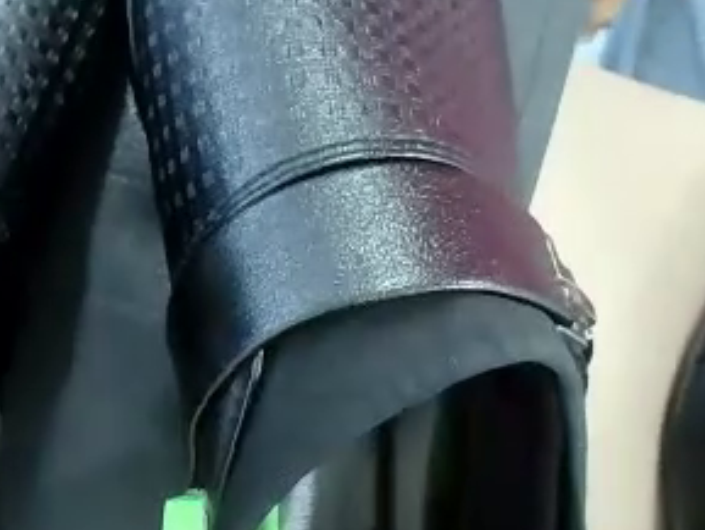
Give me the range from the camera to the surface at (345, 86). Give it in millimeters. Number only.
140
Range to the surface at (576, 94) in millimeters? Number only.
343
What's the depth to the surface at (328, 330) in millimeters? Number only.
122
